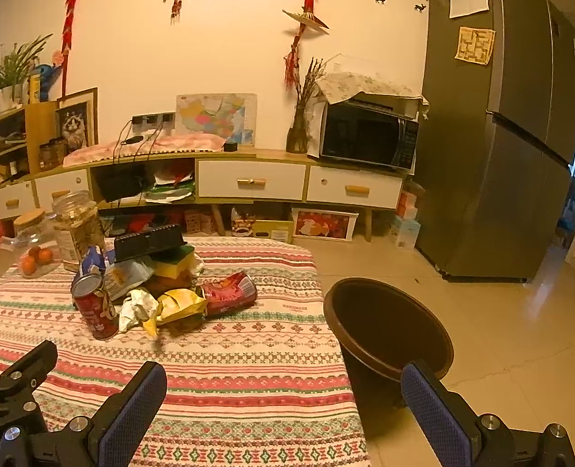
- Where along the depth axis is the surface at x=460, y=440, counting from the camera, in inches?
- ~2.0 inches
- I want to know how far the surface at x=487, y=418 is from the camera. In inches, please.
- ~2.2 inches
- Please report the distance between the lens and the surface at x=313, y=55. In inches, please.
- ~47.6 inches
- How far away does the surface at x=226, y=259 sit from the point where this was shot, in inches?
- ~20.9 inches
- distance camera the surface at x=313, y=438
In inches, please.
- ~9.1 inches
